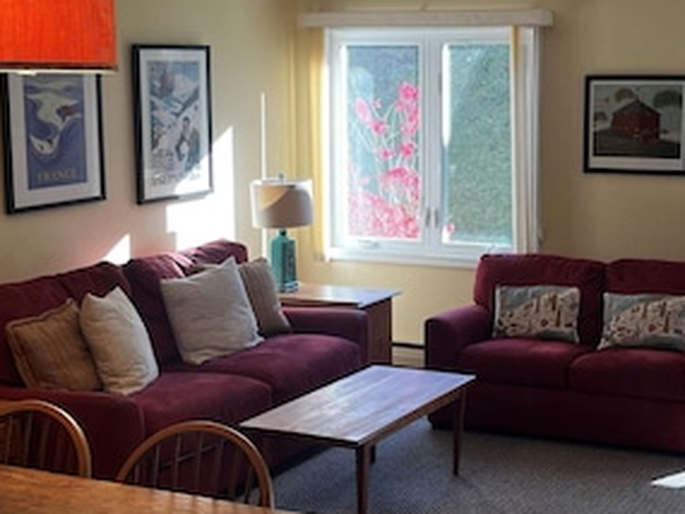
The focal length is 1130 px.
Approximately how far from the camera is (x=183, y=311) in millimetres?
5315

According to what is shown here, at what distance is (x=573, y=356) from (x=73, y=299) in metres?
2.32

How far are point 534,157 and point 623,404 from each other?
1669 millimetres

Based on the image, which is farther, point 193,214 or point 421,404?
point 193,214

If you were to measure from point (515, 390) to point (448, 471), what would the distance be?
0.62m

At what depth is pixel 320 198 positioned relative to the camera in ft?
23.2

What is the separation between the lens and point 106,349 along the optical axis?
15.4 feet

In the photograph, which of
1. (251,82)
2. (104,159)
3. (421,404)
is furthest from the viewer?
(251,82)

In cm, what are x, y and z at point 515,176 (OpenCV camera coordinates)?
(98, -45, 633)

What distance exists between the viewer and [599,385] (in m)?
5.25

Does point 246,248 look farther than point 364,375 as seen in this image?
Yes

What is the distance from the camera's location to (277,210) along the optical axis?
5997mm

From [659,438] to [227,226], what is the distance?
2.72 m

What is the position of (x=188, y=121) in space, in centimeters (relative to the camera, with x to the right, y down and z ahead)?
(-80, -72, 612)

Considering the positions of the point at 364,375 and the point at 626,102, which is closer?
the point at 364,375

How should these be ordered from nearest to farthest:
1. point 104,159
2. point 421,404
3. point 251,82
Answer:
1. point 421,404
2. point 104,159
3. point 251,82

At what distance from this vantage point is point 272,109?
22.5 ft

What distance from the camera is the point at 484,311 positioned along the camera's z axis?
5.93m

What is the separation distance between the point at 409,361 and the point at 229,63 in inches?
80.1

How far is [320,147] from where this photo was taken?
6.99m

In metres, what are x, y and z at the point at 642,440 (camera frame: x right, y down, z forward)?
(1.40, 0.86, 5.19)

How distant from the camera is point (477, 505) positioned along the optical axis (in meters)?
4.65

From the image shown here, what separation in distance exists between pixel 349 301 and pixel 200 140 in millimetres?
1208
